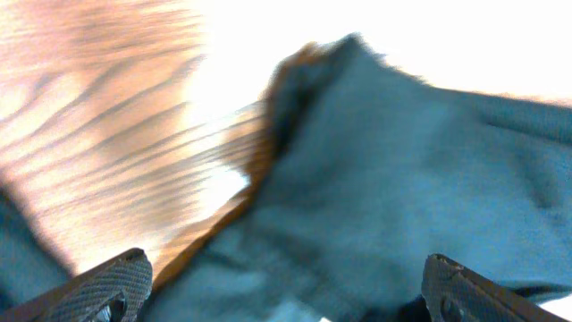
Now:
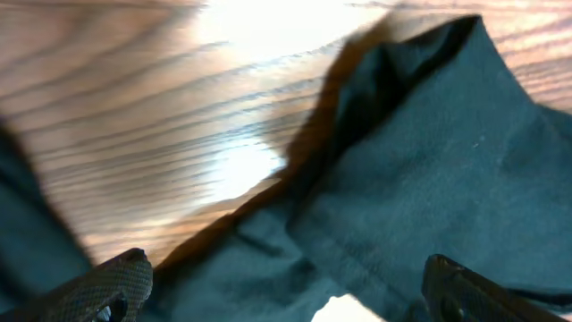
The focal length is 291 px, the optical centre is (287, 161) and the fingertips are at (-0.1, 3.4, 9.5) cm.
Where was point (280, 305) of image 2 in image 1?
[258, 318]
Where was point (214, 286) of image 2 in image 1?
[192, 304]
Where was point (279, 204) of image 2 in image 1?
[243, 221]
